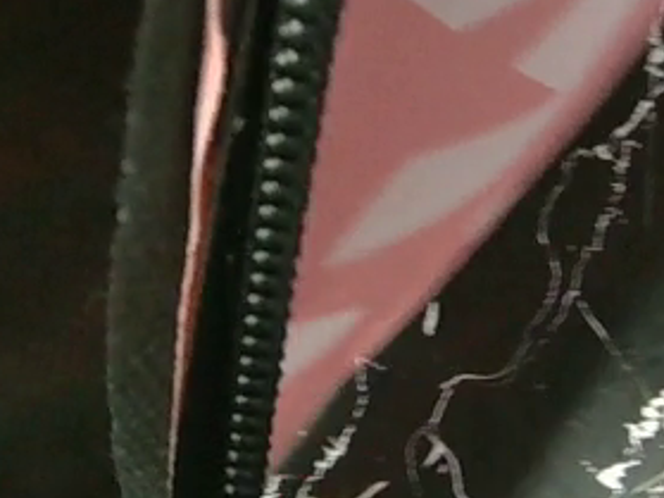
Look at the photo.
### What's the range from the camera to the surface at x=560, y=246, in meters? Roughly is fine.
0.28

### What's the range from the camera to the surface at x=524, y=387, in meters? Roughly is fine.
0.29

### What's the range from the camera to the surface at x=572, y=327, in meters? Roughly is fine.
0.28

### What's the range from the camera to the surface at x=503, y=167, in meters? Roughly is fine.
0.28

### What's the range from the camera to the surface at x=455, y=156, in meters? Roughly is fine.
0.28

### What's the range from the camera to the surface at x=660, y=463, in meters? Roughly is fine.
0.27

